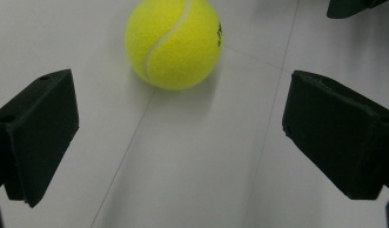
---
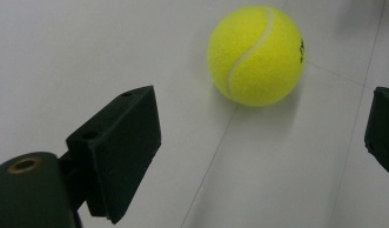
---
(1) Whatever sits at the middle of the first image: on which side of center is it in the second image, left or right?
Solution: right
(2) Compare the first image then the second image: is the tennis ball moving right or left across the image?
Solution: right
